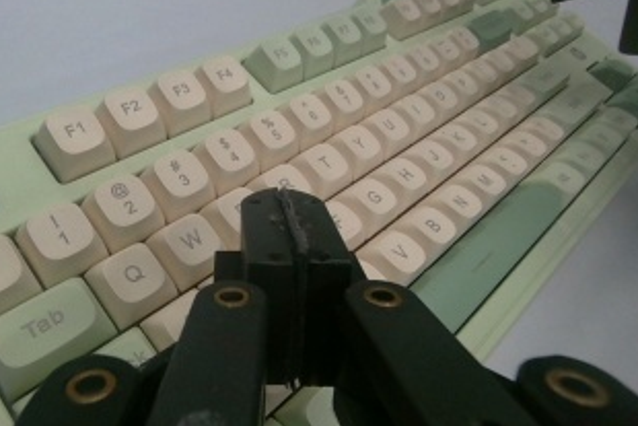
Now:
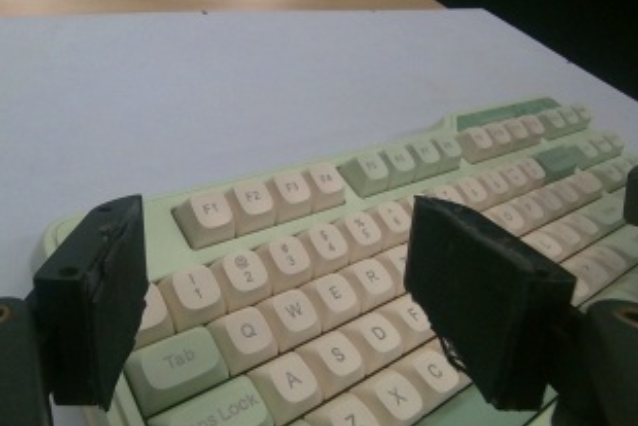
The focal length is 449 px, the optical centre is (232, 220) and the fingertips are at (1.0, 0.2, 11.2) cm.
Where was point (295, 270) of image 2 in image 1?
[190, 191]
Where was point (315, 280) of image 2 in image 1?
[219, 199]
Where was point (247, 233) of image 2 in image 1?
[133, 153]
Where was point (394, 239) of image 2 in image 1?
[312, 137]
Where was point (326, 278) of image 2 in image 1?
[230, 195]
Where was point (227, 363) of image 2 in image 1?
[111, 316]
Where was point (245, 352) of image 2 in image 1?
[132, 301]
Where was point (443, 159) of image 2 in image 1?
[365, 38]
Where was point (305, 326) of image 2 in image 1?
[206, 256]
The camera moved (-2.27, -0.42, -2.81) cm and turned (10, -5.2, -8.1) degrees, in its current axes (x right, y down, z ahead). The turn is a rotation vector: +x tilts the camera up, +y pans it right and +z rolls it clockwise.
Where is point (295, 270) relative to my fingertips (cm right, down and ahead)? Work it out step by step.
Match in image 1: (190, 191)
Lens distortion: small
With the camera's turn undone = (190, 191) rotated by (-10, 5.2, 8.1) degrees = (230, 267)
Shift in x = 230 - 295 = -65 px
Pixels from centre = 230 - 232 = -2 px
Depth = (focal length * move right - pixels from centre * move ahead) / shift = (449 * (-2.27) - (-2) * (-2.81)) / (-65) = (-1019.23 - 5.62) / (-65) = -1024.85 / (-65) = 15.8 cm
Right of the camera = (x - centre x) * depth / focal length = (295 - 232) * 15.8 / 449 = 2.2 cm
Down from the camera = (y - centre y) * depth / focal length = (270 - 220) * 15.8 / 449 = 1.8 cm
From the fingertips = (right, down, depth) - fingertips = (2.2, 1.8, 15.8) - (1.0, 0.2, 11.2) = (1.2, 1.6, 4.6) cm
Between the fingers? no
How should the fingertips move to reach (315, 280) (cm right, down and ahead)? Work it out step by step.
Match in image 1: (219, 199)
Lens distortion: small
With the camera's turn undone = (219, 199) rotated by (-10, 5.2, 8.1) degrees = (257, 279)
Shift in x = 257 - 315 = -58 px
Pixels from centre = 257 - 232 = 25 px
Depth = (focal length * move right - pixels from centre * move ahead) / shift = (449 * (-2.27) - 25 * (-2.81)) / (-58) = (-1019.23 - (-70.25)) / (-58) = -948.98 / (-58) = 16.4 cm
Right of the camera = (x - centre x) * depth / focal length = (315 - 232) * 16.4 / 449 = 3.0 cm
Down from the camera = (y - centre y) * depth / focal length = (280 - 220) * 16.4 / 449 = 2.2 cm
From the fingertips = (right, down, depth) - fingertips = (3.0, 2.2, 16.4) - (1.0, 0.2, 11.2) = (2.0, 2.0, 5.2) cm
Between the fingers? no
